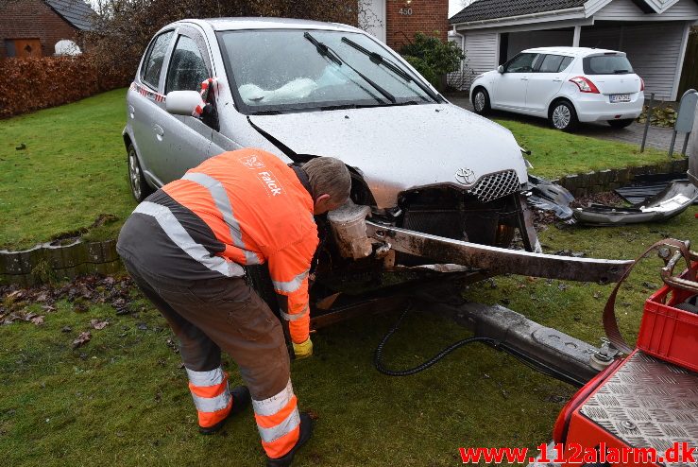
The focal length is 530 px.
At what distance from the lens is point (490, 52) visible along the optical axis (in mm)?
18734

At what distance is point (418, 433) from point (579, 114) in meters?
9.86

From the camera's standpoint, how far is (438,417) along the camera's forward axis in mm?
2953

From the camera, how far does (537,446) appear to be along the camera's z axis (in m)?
2.73

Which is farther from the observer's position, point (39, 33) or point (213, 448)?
point (39, 33)

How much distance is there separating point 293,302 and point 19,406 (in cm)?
190

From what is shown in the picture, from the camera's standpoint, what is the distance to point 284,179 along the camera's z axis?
2.39 metres

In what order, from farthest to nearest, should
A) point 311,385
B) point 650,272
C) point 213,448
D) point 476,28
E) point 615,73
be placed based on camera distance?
point 476,28 > point 615,73 > point 650,272 > point 311,385 > point 213,448

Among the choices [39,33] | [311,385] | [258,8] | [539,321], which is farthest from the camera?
[39,33]

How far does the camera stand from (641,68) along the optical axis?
59.1 ft

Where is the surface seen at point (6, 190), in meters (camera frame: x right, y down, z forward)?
(-4.18, -0.52, 6.41)

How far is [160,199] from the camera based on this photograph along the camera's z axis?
2346mm

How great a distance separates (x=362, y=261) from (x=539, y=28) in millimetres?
16246

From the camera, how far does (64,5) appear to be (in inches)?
1111

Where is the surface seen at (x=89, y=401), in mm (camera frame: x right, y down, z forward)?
(-1535, 990, 3107)

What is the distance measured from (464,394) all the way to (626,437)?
1449 millimetres

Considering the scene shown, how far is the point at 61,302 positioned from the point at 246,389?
82.3 inches

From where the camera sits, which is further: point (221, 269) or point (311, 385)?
point (311, 385)

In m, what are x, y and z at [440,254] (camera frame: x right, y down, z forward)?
(0.46, 0.11, 2.65)

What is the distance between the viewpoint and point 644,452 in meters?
1.67

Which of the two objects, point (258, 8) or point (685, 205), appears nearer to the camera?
point (685, 205)

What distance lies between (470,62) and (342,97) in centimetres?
1739

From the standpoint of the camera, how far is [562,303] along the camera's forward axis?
4207mm
